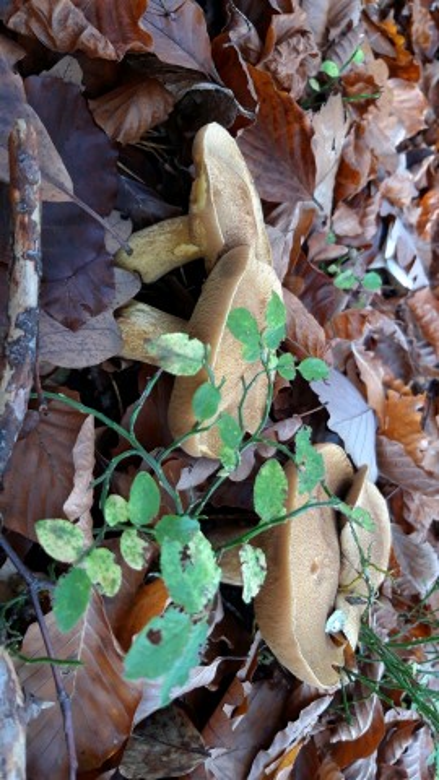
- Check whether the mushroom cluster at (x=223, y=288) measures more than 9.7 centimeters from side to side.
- No
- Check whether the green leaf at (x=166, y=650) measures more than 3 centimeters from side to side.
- No
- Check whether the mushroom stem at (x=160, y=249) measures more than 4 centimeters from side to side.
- No
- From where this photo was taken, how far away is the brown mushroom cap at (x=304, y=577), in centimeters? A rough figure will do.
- 41 centimeters from the camera.
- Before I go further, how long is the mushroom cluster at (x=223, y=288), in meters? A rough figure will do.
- That's around 0.11 meters.
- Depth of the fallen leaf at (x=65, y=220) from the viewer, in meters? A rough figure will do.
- Looks like 0.39 meters.
